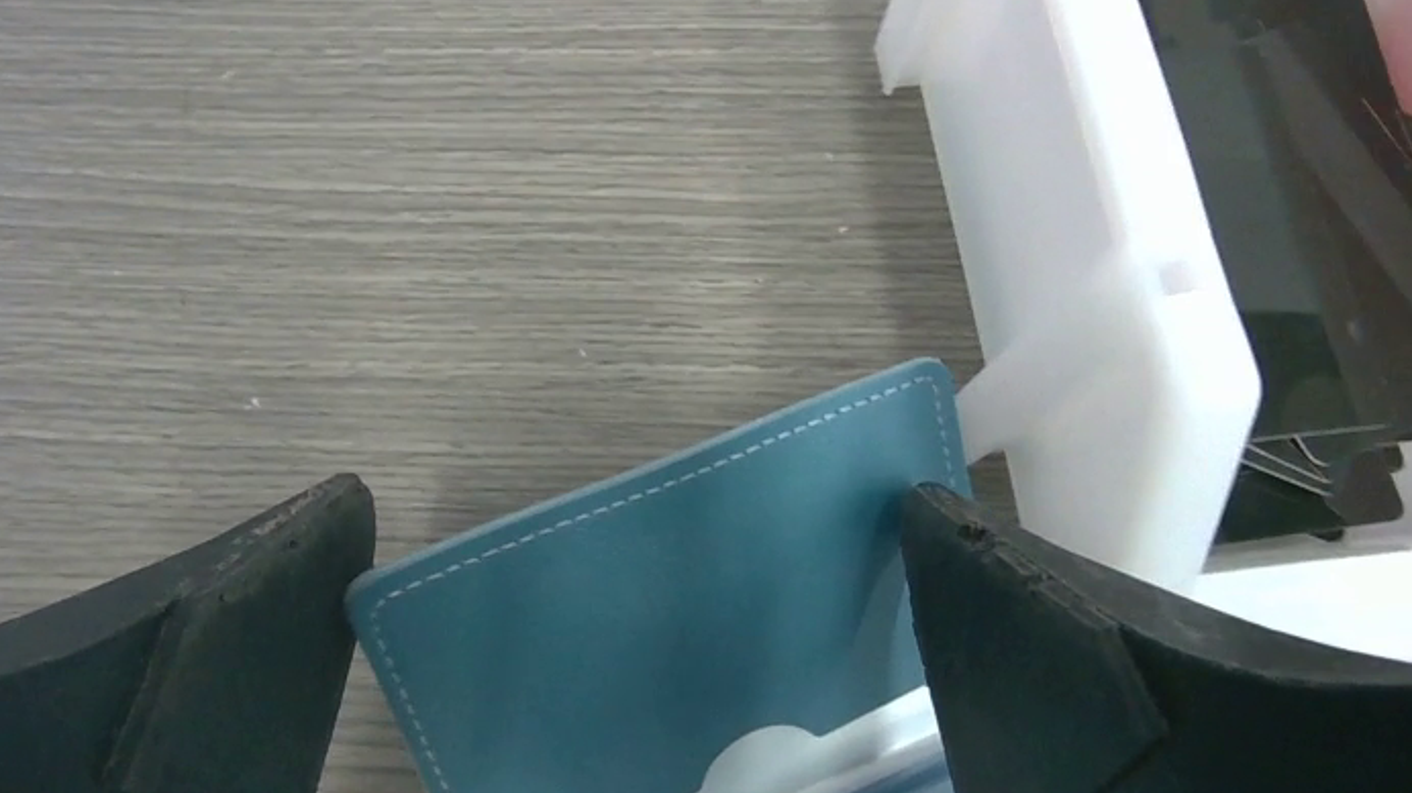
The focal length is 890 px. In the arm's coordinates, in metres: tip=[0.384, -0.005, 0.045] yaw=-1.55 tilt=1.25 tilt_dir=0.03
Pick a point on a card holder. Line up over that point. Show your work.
Card holder: pixel (668, 614)
Spot straight below the gripper: (638, 502)
Error right in the image ≈ 0.006 m
Error up in the image ≈ -0.019 m
Image right, in the arm's axes = (cos(yaw), sin(yaw)) = (cos(-1.55), sin(-1.55)) = (0.021, -1.000)
Image up, in the arm's axes = (-sin(yaw), cos(yaw)) = (1.000, 0.021)
Move = error right × image right + error up × image up = 0.006 × (0.021, -1.000) + (-0.019) × (1.000, 0.021) = (-0.019, -0.006) m
Target = tip + move = (0.384, -0.005) + (-0.019, -0.006) = (0.365, -0.011) m
Distance to move = √((-0.019)² + (-0.006)²) = 0.01992 m
Already lined up (within 0.02 m)? 0.01992 < 0.02, so yes
